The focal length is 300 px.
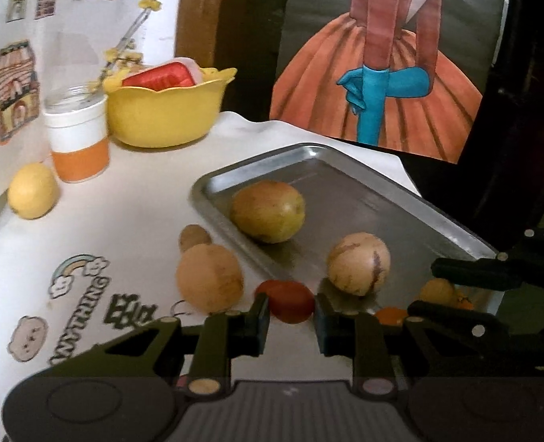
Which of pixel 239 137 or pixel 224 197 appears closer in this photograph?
pixel 224 197

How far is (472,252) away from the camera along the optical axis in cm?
25.5

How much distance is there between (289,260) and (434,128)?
2.373 ft

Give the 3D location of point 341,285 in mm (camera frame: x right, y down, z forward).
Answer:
(49, 46, 204)

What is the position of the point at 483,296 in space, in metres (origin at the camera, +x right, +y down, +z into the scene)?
(0.185, 0.066, 0.206)

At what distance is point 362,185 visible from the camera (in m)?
0.34

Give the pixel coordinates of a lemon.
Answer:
(33,191)

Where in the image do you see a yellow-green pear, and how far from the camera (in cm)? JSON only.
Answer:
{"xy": [268, 211], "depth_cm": 22.4}

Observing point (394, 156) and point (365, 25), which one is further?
point (365, 25)

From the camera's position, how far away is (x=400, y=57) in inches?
24.38

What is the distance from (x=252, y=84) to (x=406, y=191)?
0.53m

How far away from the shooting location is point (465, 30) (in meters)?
0.54

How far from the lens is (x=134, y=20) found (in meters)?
0.39

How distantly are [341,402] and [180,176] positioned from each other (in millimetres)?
324

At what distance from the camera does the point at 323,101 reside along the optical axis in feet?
2.33

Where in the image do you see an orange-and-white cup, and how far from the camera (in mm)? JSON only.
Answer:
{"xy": [78, 140], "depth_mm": 272}

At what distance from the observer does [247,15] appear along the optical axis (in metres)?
0.58

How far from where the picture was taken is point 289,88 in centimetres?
69.7

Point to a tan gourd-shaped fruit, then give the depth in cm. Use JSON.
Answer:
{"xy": [209, 278], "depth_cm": 17.5}

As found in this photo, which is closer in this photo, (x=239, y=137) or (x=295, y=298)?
(x=295, y=298)

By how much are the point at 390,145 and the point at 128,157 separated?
67.7 cm

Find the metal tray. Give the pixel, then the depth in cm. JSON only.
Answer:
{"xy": [400, 208], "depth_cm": 31.1}

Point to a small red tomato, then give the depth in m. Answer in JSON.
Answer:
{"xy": [287, 300], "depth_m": 0.148}
